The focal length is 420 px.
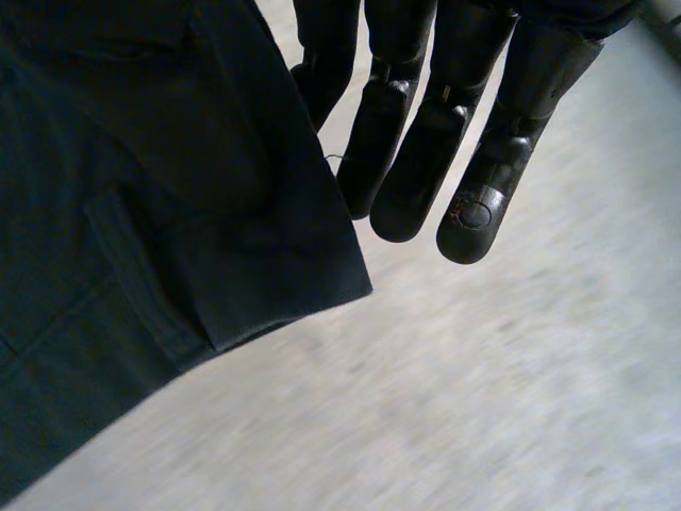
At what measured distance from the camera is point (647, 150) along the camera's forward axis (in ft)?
3.079

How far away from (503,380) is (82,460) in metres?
0.551

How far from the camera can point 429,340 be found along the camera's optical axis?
0.607 m

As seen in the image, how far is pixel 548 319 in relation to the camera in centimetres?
69.2

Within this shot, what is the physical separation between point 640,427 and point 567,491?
0.192 meters

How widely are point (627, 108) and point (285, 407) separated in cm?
101.2

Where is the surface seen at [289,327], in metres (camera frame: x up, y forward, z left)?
(-0.098, 0.545, 0.061)

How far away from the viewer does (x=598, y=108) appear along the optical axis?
0.927m

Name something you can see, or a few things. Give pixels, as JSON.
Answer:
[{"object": "garment", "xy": [161, 213]}]

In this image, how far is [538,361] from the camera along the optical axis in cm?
65.9

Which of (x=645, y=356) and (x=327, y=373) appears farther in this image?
(x=645, y=356)

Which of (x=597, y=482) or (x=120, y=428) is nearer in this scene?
(x=120, y=428)

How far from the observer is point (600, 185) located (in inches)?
33.26

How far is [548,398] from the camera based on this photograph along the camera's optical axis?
642 millimetres

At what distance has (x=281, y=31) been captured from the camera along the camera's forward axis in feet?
2.290

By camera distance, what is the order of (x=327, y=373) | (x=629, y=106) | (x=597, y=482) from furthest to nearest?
(x=629, y=106) → (x=597, y=482) → (x=327, y=373)

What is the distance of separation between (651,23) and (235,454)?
1.372 m

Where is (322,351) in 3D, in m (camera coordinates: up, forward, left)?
(-0.130, 0.548, 0.018)
